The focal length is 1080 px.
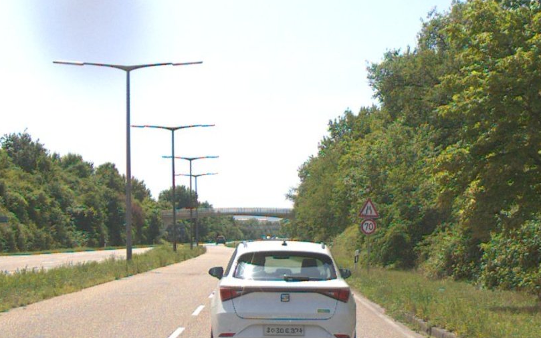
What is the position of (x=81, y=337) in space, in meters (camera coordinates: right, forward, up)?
(-2.89, 16.47, -2.46)

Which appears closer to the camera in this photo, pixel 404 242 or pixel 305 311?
pixel 305 311

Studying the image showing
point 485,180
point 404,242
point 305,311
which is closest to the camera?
point 305,311

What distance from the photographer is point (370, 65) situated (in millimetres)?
59116

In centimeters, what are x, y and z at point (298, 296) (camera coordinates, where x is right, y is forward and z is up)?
(30, 1154, -130)

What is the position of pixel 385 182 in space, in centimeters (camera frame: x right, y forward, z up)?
(564, 5280, -62)

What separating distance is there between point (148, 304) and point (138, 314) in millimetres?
3269

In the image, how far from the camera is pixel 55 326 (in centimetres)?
1835

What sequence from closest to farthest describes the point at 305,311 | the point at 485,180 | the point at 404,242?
the point at 305,311 < the point at 485,180 < the point at 404,242

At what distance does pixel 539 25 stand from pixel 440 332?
7170 mm

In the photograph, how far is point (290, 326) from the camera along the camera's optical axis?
1143 centimetres

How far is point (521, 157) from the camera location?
21.2 m

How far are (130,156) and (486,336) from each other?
36127 millimetres

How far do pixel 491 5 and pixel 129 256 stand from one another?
30262 mm

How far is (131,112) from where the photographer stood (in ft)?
163

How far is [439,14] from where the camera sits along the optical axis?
58.6m

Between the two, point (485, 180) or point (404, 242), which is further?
point (404, 242)

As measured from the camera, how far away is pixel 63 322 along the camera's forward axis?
19.1 metres

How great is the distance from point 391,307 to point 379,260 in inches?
1006

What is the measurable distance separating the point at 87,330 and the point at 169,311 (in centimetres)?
474

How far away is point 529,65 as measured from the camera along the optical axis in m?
20.1

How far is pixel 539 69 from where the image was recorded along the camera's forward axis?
20.6 metres
